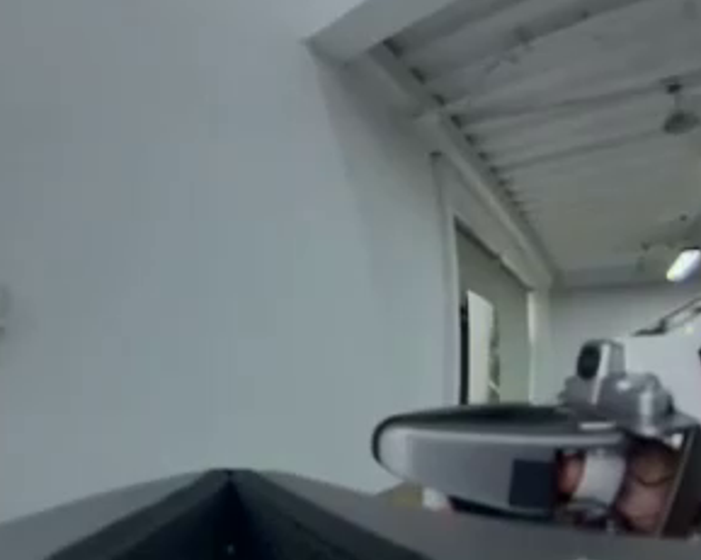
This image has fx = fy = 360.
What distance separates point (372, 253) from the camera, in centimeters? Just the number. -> 146.6
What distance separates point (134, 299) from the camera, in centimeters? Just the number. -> 65.6
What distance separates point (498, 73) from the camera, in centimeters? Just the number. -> 188.5
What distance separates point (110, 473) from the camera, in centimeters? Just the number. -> 55.8
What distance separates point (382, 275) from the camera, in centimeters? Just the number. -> 151.2
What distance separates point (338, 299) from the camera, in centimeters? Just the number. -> 124.5
